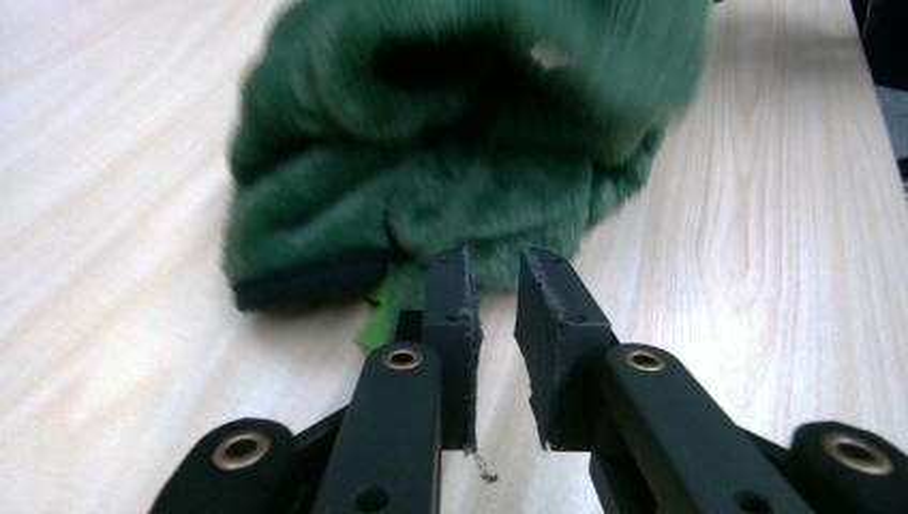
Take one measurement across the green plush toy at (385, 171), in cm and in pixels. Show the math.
Actual size: about 14.7 cm
Edges: (232, 171), (647, 171)
Size in pixels = 647 - 232 = 415 px
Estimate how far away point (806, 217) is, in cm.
19.1
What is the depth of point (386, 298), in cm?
15.0
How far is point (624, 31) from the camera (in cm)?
12.4
